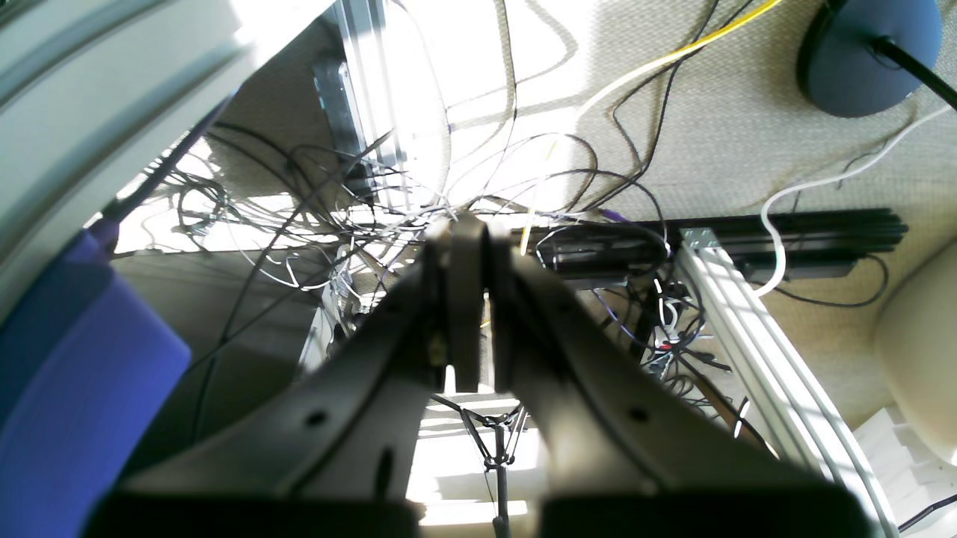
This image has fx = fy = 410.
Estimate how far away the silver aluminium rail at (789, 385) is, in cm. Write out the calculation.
Physical span ~ 8.8 cm
Edge pixels: (755, 407), (811, 371)
Span in pixels = sqrt((811 - 755)**2 + (407 - 371)**2) = 67 px
Distance = focal length * physical span / span in pixels = 410 * 8.8 / 67 = 53.9 cm
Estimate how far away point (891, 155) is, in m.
0.658
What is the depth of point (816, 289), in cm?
86.9
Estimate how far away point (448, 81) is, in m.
0.572
